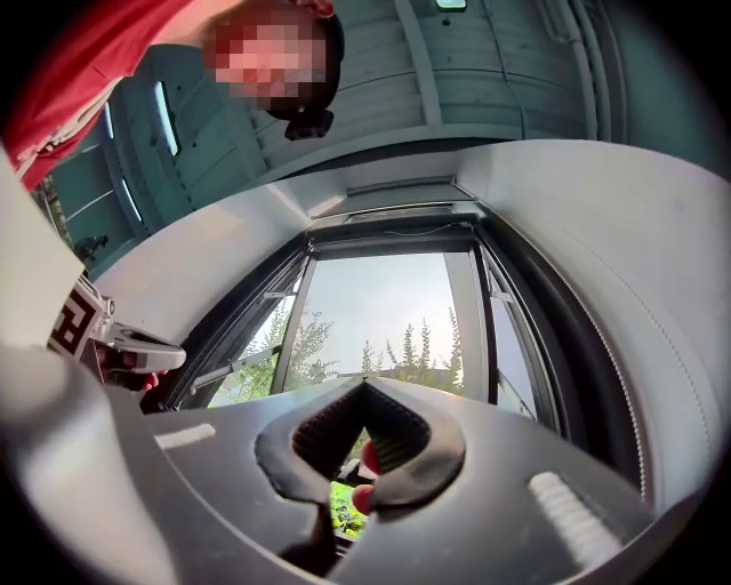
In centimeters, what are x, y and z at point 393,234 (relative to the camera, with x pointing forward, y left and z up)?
(60.9, -10.8, 20.8)

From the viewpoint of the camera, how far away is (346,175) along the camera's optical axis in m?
1.121

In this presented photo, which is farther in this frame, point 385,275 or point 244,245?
point 385,275

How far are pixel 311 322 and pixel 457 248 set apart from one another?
611 mm

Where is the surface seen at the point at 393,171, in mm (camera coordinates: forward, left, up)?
(1038, -203, 818)

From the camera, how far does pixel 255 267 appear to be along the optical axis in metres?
0.515

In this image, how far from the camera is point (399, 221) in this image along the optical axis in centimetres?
60.7

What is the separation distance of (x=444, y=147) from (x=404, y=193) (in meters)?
0.542

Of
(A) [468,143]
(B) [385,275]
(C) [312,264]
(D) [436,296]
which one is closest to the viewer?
(D) [436,296]

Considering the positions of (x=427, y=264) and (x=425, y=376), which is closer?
(x=425, y=376)

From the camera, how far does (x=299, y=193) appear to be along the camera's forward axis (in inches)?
27.40

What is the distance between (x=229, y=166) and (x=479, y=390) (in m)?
2.844

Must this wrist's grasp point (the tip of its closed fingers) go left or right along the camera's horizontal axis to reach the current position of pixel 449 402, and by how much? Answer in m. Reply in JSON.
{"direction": "right", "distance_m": 0.048}

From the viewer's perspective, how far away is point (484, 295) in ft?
1.489

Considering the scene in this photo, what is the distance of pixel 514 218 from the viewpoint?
0.361m

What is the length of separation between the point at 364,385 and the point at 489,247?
490mm

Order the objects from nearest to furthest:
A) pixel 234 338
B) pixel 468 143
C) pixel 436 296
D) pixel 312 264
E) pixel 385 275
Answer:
pixel 234 338, pixel 436 296, pixel 385 275, pixel 312 264, pixel 468 143

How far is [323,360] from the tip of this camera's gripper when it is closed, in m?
0.498

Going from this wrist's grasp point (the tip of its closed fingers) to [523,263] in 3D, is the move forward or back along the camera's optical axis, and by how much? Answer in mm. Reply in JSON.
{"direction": "forward", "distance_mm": 186}

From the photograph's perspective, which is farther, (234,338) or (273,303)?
(273,303)

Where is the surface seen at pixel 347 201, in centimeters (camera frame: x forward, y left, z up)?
(106.1, 10.4, 59.2)

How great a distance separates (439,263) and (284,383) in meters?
0.708

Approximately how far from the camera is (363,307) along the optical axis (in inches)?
23.86

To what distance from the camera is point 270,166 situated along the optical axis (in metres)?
1.470

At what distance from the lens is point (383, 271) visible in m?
0.656

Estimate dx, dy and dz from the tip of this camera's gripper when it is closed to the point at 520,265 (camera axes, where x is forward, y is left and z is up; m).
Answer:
(0.193, -0.345, 0.110)

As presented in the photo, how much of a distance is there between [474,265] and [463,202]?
275 mm
